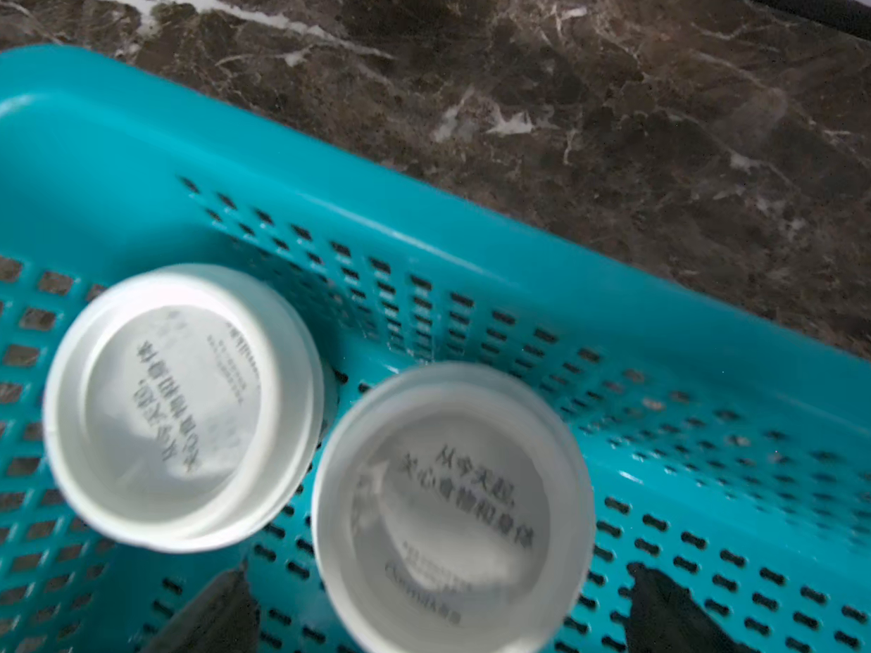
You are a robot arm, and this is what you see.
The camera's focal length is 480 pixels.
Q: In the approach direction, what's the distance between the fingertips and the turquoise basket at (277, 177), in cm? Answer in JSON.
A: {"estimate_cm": 4.0}
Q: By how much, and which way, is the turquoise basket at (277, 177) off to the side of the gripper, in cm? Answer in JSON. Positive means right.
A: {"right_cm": -3.4}
